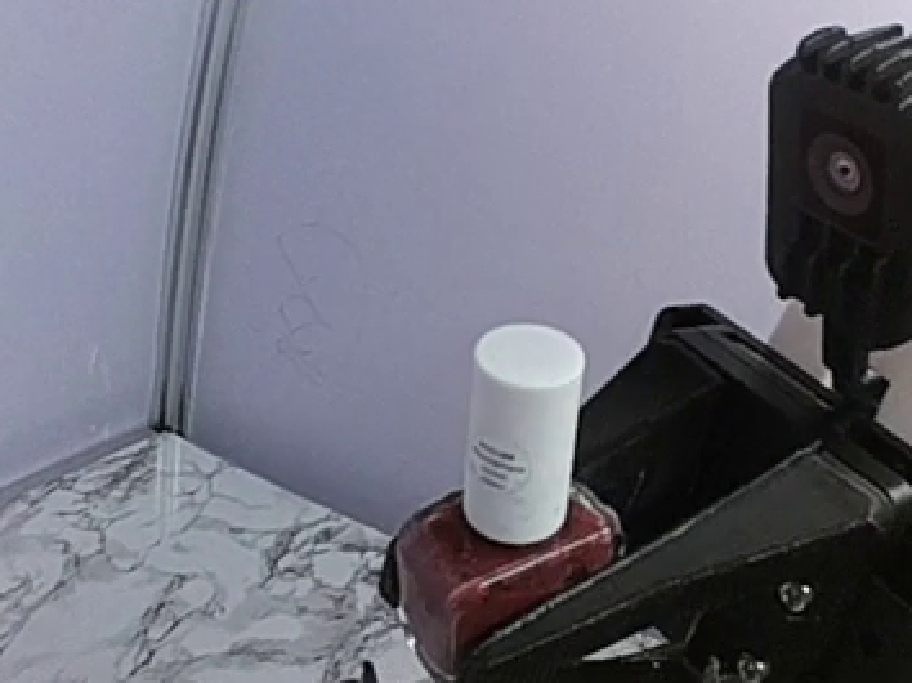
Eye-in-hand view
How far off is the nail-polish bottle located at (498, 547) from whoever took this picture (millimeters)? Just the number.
133

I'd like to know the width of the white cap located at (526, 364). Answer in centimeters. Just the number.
1.5

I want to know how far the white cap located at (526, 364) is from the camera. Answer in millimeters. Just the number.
119

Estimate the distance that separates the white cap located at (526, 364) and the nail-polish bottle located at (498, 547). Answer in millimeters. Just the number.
34

